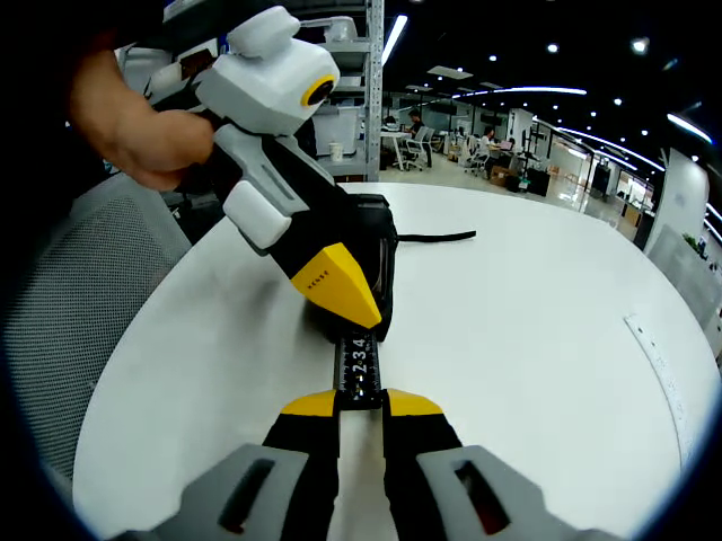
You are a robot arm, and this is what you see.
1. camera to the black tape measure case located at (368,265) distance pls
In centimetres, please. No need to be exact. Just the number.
14
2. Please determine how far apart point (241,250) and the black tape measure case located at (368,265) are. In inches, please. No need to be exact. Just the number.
8
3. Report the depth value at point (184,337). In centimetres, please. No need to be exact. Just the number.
15
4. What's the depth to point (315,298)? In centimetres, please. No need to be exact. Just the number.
12
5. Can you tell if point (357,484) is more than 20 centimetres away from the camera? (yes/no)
no
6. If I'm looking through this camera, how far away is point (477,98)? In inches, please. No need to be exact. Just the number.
174
